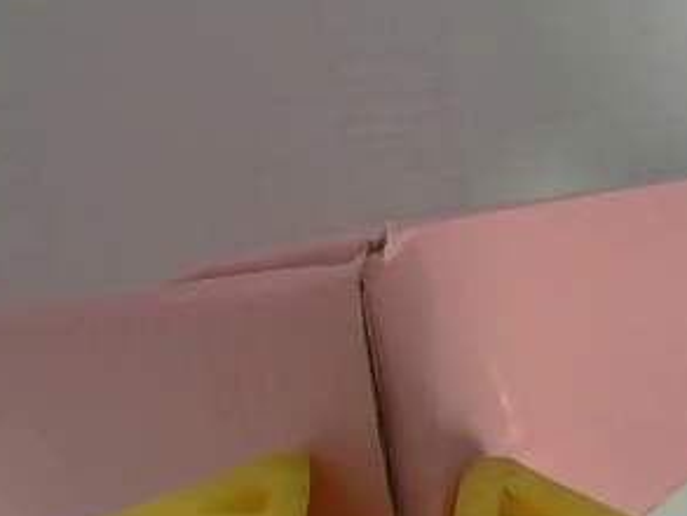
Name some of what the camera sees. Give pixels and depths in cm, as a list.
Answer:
- pink card (620, 331): 12.6 cm

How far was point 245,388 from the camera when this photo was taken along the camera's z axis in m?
0.107

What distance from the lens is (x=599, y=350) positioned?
121 mm

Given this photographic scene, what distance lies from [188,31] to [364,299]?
0.119 meters

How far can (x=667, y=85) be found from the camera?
1.180ft

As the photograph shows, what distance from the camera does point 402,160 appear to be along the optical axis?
0.243 m

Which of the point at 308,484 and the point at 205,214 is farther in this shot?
the point at 205,214

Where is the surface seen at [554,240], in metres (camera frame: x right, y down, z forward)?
(0.028, -0.002, 0.121)

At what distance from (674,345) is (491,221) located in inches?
1.62

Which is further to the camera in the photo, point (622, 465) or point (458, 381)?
point (622, 465)

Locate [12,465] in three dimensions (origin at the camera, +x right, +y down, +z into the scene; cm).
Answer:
(-5.0, 3.1, 14.3)

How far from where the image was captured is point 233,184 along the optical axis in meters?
0.202

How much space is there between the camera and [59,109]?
0.174 meters

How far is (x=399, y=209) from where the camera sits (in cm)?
24.1

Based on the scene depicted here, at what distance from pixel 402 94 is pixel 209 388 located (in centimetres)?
14.9

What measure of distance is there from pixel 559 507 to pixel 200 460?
2.00 inches

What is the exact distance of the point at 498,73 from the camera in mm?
277

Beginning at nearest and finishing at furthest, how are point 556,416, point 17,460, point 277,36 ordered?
point 556,416 < point 17,460 < point 277,36
